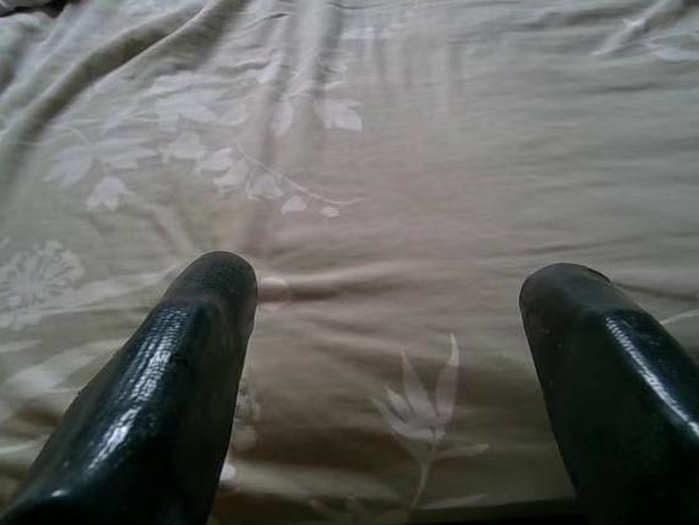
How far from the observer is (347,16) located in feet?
1.291

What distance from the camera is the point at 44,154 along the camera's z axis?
13.10 inches

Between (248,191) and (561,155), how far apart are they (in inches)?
7.68

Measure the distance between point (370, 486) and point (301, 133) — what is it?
0.717ft

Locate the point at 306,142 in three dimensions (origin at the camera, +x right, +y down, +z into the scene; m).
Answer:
(-0.028, -0.079, 0.320)

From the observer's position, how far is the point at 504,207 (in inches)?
10.99

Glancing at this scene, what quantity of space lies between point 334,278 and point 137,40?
0.282 m

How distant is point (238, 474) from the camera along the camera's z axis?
232mm

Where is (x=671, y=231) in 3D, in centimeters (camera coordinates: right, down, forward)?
(17.6, -1.7, 26.1)

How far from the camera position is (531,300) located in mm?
97

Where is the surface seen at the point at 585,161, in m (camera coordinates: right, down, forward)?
(0.145, -0.062, 0.293)

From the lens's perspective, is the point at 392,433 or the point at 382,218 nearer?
the point at 392,433

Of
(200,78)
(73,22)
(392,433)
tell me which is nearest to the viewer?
(392,433)

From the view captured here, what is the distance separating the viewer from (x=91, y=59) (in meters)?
0.382

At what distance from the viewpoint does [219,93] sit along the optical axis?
35.4cm

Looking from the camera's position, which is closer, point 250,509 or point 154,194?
point 250,509

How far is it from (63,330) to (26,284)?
4.4 centimetres

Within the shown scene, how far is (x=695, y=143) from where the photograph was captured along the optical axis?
0.961 feet

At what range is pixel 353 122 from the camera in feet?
1.073

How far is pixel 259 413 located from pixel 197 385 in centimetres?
18.1

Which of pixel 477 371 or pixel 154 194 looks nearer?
pixel 477 371

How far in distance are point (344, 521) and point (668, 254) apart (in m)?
0.219

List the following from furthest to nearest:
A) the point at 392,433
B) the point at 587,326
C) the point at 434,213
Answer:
the point at 434,213
the point at 392,433
the point at 587,326
